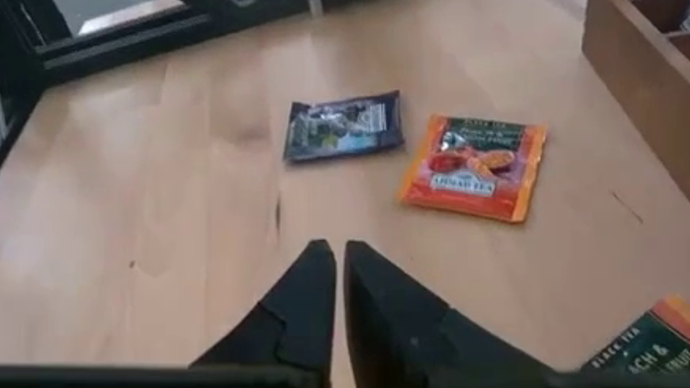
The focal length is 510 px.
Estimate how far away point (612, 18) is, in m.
0.286
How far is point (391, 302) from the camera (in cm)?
7.9
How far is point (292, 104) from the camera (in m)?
0.375
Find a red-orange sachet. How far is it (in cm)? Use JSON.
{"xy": [471, 174], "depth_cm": 27.2}
